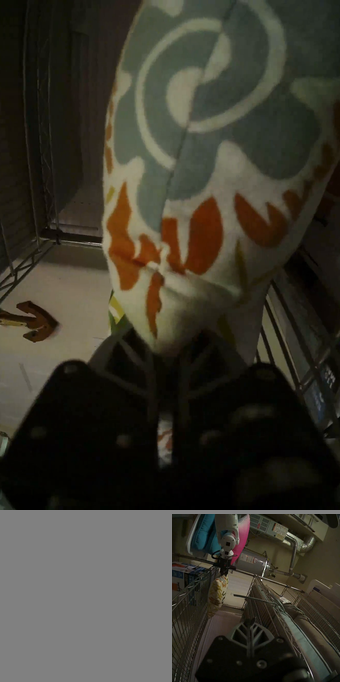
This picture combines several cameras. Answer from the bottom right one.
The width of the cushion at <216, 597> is ten centimetres.
